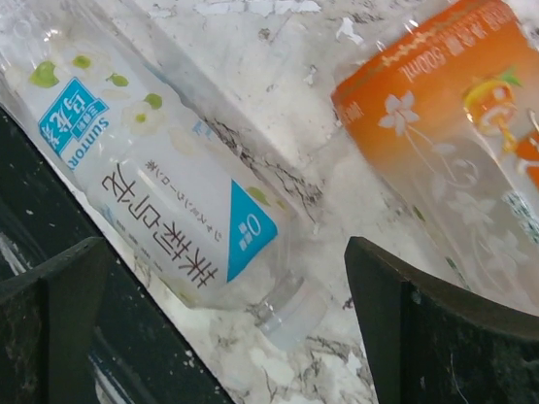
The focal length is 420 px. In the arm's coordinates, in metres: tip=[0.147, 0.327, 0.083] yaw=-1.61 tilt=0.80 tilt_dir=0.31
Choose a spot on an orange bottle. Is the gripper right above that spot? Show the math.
Orange bottle: pixel (508, 181)
Going straight down, the gripper lands at: (237, 235)
Gap right in the image: about 0.088 m
Gap up in the image: about 0.024 m
Image right, in the arm's axes = (cos(yaw), sin(yaw)) = (cos(-1.61), sin(-1.61)) = (-0.039, -0.999)
Image up, in the arm's axes = (-sin(yaw), cos(yaw)) = (0.999, -0.039)
Move = gap right * image right + gap up * image up = 0.088 * (-0.039, -0.999) + 0.024 * (0.999, -0.039) = (0.021, -0.089) m
Target = tip + move = (0.147, 0.327) + (0.021, -0.089) = (0.168, 0.238) m
Length of the move = sqrt(0.021^2 + (-0.089)^2) = 0.091 m
Lined up (within 0.02 m)? 0.091 >= 0.02, so no
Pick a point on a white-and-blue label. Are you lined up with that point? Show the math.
White-and-blue label: pixel (159, 201)
Going straight down, the gripper lands at: (237, 235)
Gap right in the image: about -0.031 m
Gap up in the image: about 0.013 m
Image right, in the arm's axes = (cos(yaw), sin(yaw)) = (cos(-1.61), sin(-1.61)) = (-0.039, -0.999)
Image up, in the arm's axes = (-sin(yaw), cos(yaw)) = (0.999, -0.039)
Move = gap right * image right + gap up * image up = -0.031 * (-0.039, -0.999) + 0.013 * (0.999, -0.039) = (0.014, 0.030) m
Target = tip + move = (0.147, 0.327) + (0.014, 0.030) = (0.161, 0.357) m
Length of the move = sqrt(0.014^2 + 0.030^2) = 0.033 m
Lined up (within 0.02 m)? 0.033 >= 0.02, so no
